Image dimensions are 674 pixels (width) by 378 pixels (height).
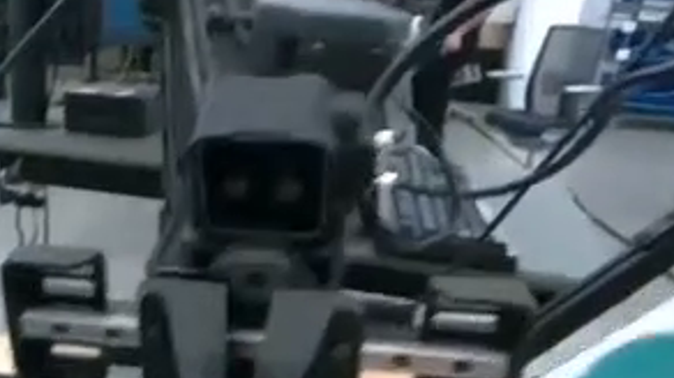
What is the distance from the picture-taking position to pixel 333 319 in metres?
0.237

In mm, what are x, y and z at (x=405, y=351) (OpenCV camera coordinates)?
(23, 56, 260)

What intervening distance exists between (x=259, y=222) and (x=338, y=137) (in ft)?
0.135

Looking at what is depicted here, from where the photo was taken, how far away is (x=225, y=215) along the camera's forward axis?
0.261 metres

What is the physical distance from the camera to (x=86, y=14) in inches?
32.87

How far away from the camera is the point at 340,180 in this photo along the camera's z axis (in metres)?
0.257

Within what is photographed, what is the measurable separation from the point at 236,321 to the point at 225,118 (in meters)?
0.069

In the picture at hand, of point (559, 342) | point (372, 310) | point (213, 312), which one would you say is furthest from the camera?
point (559, 342)

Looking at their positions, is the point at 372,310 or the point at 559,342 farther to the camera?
the point at 559,342

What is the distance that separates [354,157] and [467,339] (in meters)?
0.073

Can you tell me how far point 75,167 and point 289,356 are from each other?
743 millimetres

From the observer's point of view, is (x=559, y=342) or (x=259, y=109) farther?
(x=559, y=342)

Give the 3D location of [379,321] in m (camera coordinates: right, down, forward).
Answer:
(0.014, 0.047, 0.266)

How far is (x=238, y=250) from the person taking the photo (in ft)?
0.863

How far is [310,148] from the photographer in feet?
0.801

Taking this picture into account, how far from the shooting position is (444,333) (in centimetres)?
26.0

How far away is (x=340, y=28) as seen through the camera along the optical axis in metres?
0.303

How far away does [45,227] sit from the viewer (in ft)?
3.666

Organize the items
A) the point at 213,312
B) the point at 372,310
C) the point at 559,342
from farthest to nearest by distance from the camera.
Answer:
the point at 559,342 → the point at 372,310 → the point at 213,312

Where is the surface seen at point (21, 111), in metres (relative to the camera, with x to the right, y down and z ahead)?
(-0.407, -0.102, 0.936)

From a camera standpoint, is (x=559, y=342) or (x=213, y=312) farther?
(x=559, y=342)

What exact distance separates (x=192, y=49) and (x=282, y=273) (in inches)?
9.90
